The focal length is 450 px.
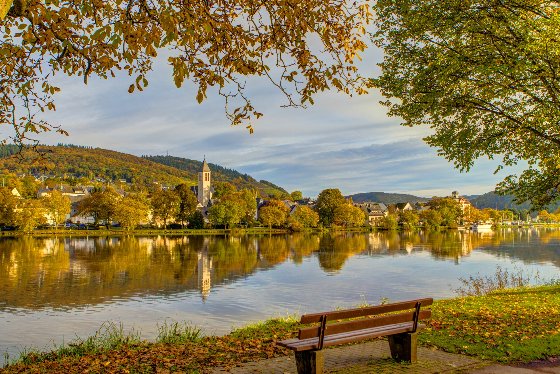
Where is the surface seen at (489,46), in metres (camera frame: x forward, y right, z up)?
(12.69, 5.96, 3.98)

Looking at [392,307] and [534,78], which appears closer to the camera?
[392,307]

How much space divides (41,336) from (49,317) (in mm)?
2732

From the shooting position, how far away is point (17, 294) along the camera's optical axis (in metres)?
18.4

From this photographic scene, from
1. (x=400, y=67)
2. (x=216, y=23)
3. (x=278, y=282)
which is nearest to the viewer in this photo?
(x=216, y=23)

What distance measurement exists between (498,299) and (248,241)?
5194 cm

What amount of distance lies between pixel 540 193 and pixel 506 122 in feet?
9.05

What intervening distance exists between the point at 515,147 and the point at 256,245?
1621 inches

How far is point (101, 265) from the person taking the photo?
96.7 feet

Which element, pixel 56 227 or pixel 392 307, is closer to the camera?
pixel 392 307

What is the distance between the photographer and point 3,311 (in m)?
15.3

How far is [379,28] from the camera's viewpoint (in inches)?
576

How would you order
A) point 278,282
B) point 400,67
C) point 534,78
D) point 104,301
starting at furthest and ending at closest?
point 278,282, point 104,301, point 400,67, point 534,78

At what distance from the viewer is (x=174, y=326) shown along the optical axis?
11963 millimetres

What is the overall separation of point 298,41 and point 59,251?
133ft

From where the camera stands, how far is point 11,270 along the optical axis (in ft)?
85.4

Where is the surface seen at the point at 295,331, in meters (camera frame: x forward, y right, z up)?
(8.34, 0.29, -2.65)

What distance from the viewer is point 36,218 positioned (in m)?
68.7

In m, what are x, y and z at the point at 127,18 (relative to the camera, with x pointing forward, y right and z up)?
(5.93, -2.05, 2.27)

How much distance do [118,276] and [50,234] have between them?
52019 millimetres

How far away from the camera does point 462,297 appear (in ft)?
42.8

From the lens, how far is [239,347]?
6.99 metres

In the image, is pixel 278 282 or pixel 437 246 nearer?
pixel 278 282
